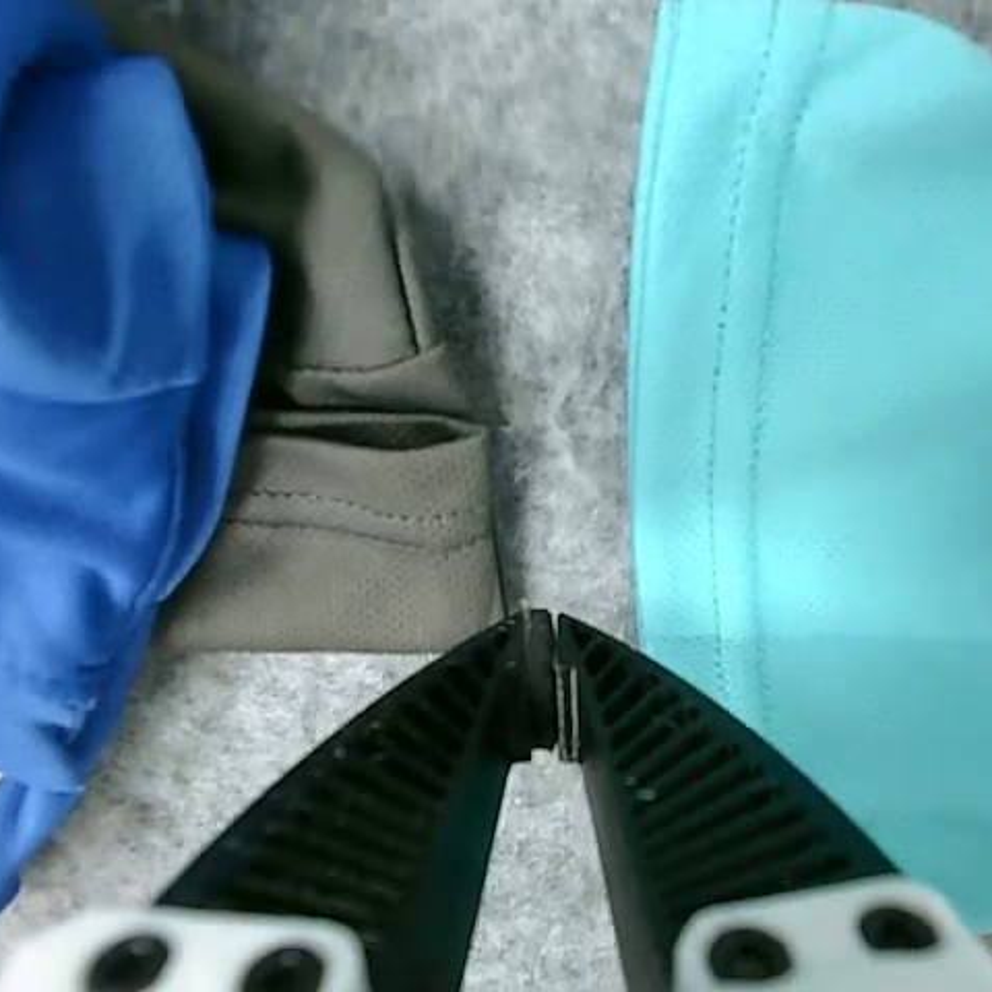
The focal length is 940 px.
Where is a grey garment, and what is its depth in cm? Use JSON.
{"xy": [354, 542], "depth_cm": 14.9}
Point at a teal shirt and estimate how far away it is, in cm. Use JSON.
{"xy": [955, 290], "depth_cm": 13.9}
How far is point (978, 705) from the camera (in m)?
0.16
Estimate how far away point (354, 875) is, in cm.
8.3
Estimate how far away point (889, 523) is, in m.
0.15
